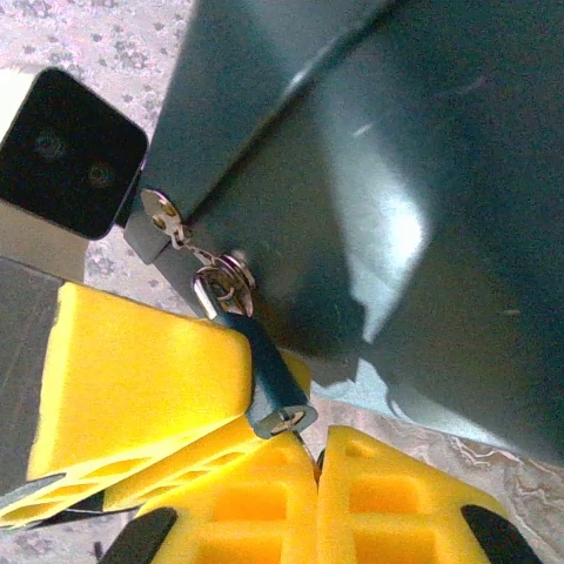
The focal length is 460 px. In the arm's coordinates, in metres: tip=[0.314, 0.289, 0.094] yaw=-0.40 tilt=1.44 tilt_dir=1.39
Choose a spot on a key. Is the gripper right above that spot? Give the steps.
Key: at (309, 454)
Spot straight below the gripper: (318, 456)
Gap right in the image: about 0.009 m
Gap up in the image: about -0.006 m
Image right, in the arm's axes = (cos(yaw), sin(yaw)) = (cos(-0.40), sin(-0.40)) = (0.921, -0.389)
Image up, in the arm's axes = (-sin(yaw), cos(yaw)) = (0.389, 0.921)
Move = gap right * image right + gap up * image up = 0.009 * (0.921, -0.389) + (-0.006) * (0.389, 0.921) = (0.006, -0.009) m
Target = tip + move = (0.314, 0.289) + (0.006, -0.009) = (0.320, 0.280) m
Length of the move = sqrt(0.006^2 + (-0.009)^2) = 0.011 m
Lined up (within 0.02 m)? 0.011 < 0.02, so yes
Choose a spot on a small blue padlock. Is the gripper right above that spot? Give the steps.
Small blue padlock: at (266, 367)
Spot straight below the gripper: (318, 456)
Gap right in the image: about 0.010 m, after correcting for the viewing angle (in raw pixels, the point is left of the landing spot)
Gap up in the image: about 0.009 m
Image right, in the arm's axes = (cos(yaw), sin(yaw)) = (cos(-0.40), sin(-0.40)) = (0.921, -0.389)
Image up, in the arm's axes = (-sin(yaw), cos(yaw)) = (0.389, 0.921)
Move = gap right * image right + gap up * image up = 0.010 * (0.921, -0.389) + 0.009 * (0.389, 0.921) = (0.013, 0.004) m
Target = tip + move = (0.314, 0.289) + (0.013, 0.004) = (0.327, 0.293) m
Length of the move = sqrt(0.013^2 + 0.004^2) = 0.014 m
Lined up (within 0.02 m)? 0.014 < 0.02, so yes
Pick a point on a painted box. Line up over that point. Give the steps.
Painted box: at (464, 212)
Spot straight below the gripper: (318, 456)
Gap right in the image: about 0.060 m
Gap up in the image: about -0.005 m, after correcting for the viewing angle (in raw pixels, the point is above the landing spot)
Image right, in the arm's axes = (cos(yaw), sin(yaw)) = (cos(-0.40), sin(-0.40)) = (0.921, -0.389)
Image up, in the arm's axes = (-sin(yaw), cos(yaw)) = (0.389, 0.921)
Move = gap right * image right + gap up * image up = 0.060 * (0.921, -0.389) + (-0.005) * (0.389, 0.921) = (0.053, -0.028) m
Target = tip + move = (0.314, 0.289) + (0.053, -0.028) = (0.367, 0.261) m
Length of the move = sqrt(0.053^2 + (-0.028)^2) = 0.060 m
Lined up before the move (within 0.02 m)? 0.060 >= 0.02, so no
